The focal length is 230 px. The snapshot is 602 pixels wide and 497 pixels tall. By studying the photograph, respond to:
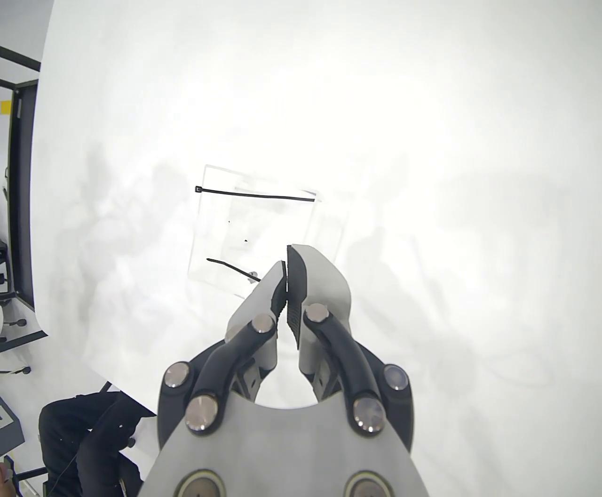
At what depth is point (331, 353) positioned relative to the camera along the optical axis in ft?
0.238

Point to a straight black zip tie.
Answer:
(270,197)

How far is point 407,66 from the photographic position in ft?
0.541

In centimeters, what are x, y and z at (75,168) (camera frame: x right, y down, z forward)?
(-29.2, -9.7, 28.3)

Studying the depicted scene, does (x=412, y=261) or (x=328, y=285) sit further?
(x=412, y=261)

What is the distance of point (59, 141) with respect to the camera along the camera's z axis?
0.950 feet

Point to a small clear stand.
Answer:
(226,236)

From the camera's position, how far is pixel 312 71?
0.609ft

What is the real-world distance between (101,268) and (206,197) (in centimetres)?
19.0

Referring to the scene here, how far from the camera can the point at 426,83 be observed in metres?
0.162

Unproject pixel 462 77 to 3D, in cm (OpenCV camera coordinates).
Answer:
(12.5, -12.2, 15.5)

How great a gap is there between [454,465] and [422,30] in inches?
14.15

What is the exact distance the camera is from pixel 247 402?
2.38 inches

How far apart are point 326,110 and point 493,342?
225 millimetres

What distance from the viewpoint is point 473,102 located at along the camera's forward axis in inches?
6.06

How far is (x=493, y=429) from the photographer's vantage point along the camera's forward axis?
0.534 feet

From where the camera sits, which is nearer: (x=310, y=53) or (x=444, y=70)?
(x=444, y=70)

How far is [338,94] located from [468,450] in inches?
12.49

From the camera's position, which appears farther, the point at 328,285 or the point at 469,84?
the point at 469,84
